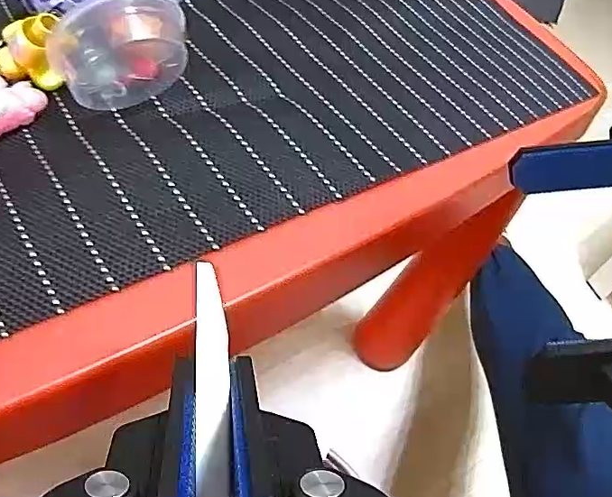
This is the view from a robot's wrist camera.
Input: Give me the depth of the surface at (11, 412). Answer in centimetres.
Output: Depth: 14.4 centimetres.
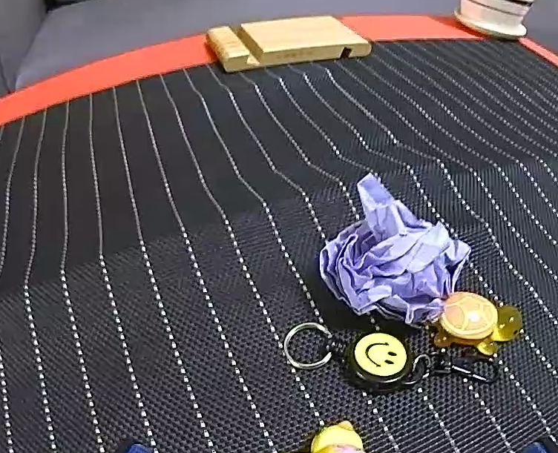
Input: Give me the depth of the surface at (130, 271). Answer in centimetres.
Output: Depth: 19.9 centimetres.
